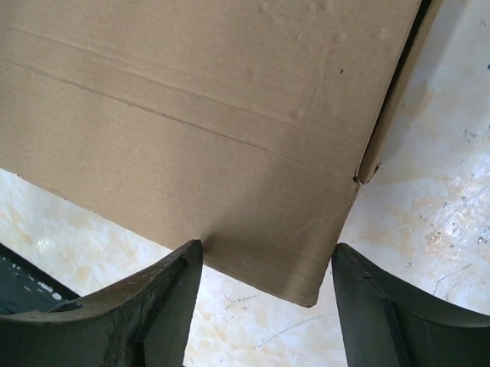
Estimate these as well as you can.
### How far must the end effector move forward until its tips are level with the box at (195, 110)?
Approximately 4.3 cm

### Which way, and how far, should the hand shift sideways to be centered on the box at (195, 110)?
Left 2.9 cm

